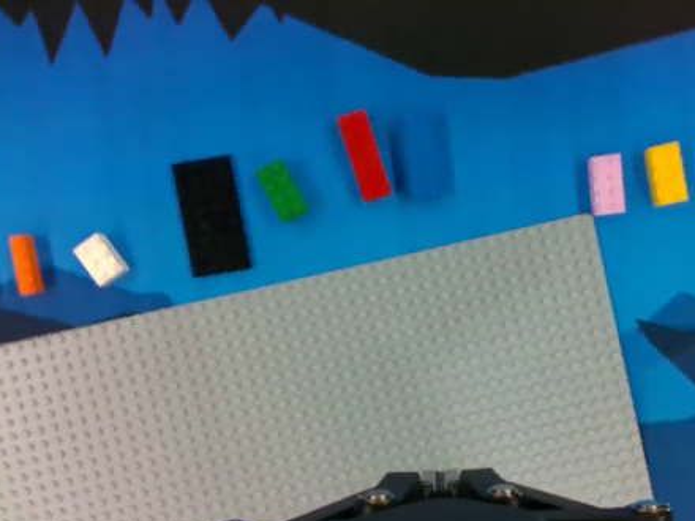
Question: Listing the grey baseplate and the longer black block near <207, 213> by position from left to right, someone accidentally reversed the order. Which ended up first, the grey baseplate or the longer black block near <207, 213>?
Answer: the grey baseplate

Question: Knock the grey baseplate into the longer black block near <207, 213>: which way does the longer black block near <207, 213> go on camera, left or right?
Answer: left

